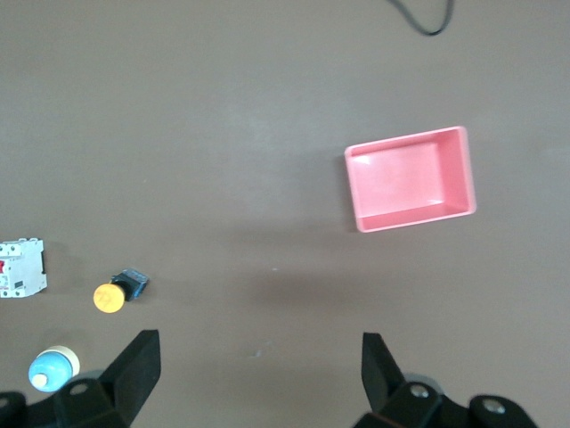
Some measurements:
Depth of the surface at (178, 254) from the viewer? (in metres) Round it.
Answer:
0.51 m
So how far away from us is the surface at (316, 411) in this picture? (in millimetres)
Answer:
532 mm
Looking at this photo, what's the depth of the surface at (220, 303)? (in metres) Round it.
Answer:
0.52 m
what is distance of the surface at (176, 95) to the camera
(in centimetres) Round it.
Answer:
49 cm
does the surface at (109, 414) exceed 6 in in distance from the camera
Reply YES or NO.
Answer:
NO
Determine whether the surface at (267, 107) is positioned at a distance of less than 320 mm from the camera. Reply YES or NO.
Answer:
NO
